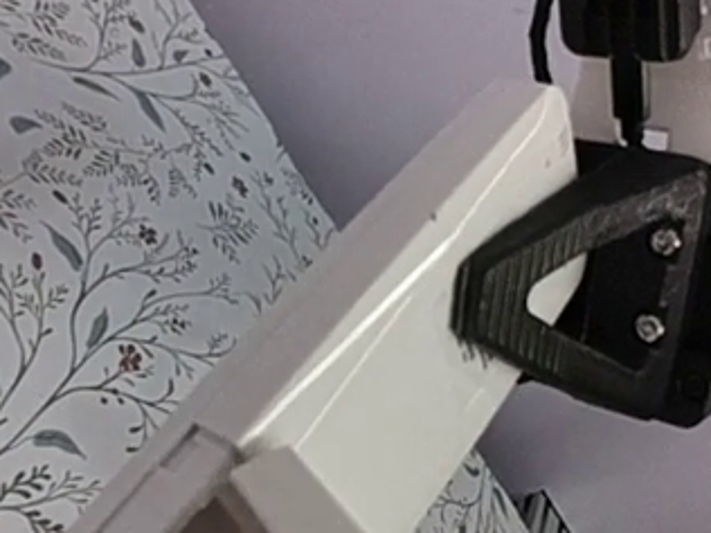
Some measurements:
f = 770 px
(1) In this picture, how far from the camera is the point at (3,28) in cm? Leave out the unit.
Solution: 42.0
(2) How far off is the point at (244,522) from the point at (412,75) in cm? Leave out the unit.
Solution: 60.6
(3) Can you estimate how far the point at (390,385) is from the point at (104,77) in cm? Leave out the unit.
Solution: 42.7
